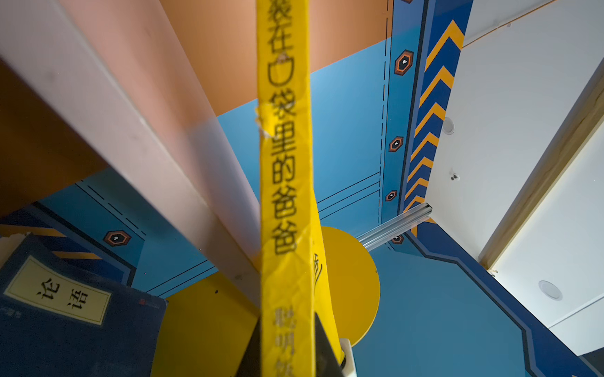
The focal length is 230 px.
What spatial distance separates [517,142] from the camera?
5.193 ft

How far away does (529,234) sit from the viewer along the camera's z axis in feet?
5.795

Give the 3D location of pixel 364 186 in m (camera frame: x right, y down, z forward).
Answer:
(0.177, -0.006, 0.691)

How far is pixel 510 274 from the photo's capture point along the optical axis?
2.049m

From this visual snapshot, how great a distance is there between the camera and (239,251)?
9.0 cm

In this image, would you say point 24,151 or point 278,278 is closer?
point 278,278

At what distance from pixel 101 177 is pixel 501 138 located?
2.135 metres

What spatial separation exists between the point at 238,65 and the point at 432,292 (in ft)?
2.525

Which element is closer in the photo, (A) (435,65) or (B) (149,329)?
(B) (149,329)

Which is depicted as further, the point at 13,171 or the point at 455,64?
the point at 455,64

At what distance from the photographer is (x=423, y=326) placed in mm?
671

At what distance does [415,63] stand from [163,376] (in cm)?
70.3

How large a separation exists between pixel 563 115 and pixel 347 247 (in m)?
1.641

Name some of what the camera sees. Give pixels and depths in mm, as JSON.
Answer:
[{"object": "round lamp", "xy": [550, 290], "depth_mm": 1796}]

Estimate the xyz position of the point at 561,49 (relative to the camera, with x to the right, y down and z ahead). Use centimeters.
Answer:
(125.8, -63.1, 122.8)

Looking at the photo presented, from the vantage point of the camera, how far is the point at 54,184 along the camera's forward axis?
0.359m

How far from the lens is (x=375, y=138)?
0.594 meters

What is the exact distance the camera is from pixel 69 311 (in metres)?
0.204
